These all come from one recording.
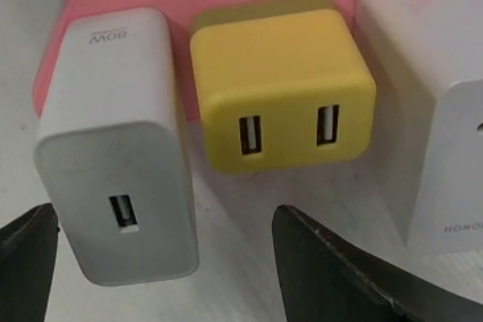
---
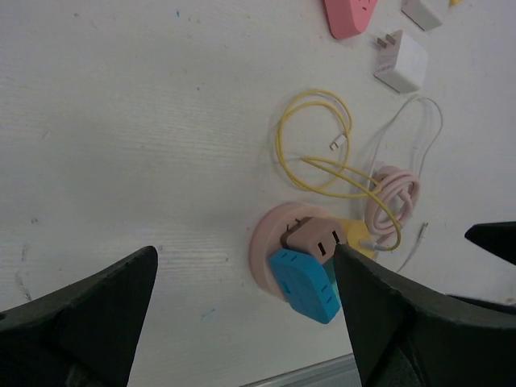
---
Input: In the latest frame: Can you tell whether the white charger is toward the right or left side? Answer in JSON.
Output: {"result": "right"}
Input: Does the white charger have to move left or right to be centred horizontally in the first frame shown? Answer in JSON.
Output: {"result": "left"}
